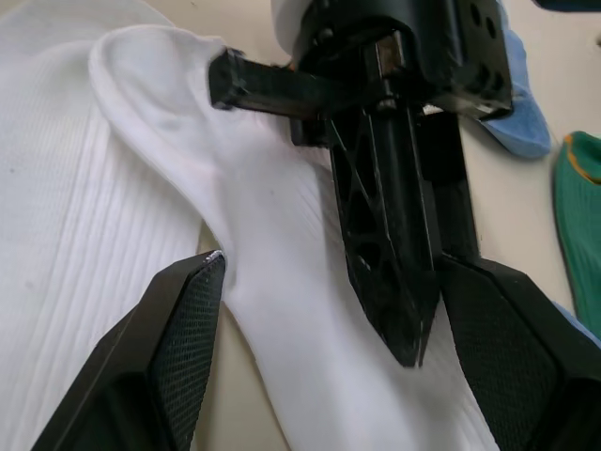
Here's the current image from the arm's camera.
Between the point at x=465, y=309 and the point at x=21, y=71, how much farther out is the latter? approx. 3.4 centimetres
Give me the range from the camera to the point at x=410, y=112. approx. 10.2 centimetres
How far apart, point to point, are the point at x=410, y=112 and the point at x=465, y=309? approx. 5.4 centimetres
